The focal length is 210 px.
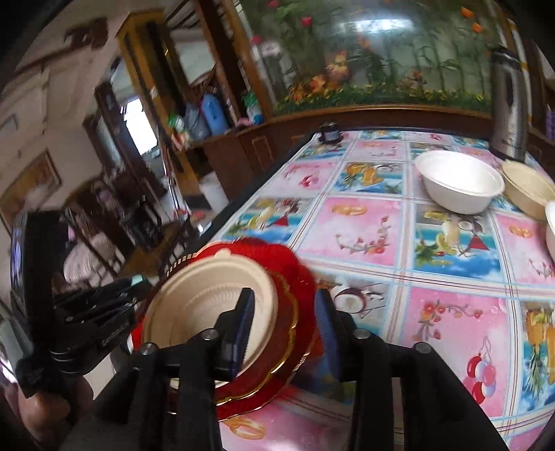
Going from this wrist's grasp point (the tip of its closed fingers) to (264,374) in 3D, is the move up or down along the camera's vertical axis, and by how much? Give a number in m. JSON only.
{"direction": "down", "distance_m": 0.063}

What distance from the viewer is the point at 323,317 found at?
0.099 metres

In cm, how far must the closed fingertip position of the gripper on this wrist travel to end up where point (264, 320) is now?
3.8

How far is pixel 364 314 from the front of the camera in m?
0.184

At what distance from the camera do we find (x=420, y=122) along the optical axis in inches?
36.09

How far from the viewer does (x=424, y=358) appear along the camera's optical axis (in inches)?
2.35

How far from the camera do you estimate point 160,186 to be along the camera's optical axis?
3.286 metres

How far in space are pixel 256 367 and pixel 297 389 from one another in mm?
45

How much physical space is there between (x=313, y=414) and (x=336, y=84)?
1.473 m

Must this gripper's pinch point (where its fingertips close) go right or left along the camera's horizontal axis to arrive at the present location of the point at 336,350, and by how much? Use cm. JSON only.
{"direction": "right", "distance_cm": 2.0}

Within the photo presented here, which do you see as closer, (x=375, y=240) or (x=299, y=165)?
(x=375, y=240)

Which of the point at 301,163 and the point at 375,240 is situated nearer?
the point at 375,240

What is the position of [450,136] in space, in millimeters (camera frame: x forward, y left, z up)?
(428, -493, 300)

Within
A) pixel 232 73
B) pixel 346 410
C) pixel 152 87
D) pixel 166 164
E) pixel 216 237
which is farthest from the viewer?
pixel 166 164

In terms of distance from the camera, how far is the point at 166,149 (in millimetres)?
1889

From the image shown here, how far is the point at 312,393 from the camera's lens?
13.9cm

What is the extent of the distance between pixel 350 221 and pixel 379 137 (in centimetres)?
39.5

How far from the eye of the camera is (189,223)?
112.3cm

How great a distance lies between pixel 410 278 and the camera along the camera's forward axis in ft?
0.635

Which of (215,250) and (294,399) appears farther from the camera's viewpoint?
(215,250)

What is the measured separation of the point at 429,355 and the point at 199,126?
76.54 inches

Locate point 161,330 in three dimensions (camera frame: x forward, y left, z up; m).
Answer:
(0.184, 0.128, -0.097)

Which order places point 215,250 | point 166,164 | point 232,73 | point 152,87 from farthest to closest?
point 166,164 → point 152,87 → point 232,73 → point 215,250

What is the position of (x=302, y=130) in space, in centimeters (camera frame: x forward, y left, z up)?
(132.2, -13.0, 73.9)

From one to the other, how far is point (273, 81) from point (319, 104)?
390mm

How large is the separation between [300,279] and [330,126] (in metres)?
0.506

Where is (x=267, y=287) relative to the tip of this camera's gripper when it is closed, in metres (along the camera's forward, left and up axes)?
(0.047, 0.014, -0.004)
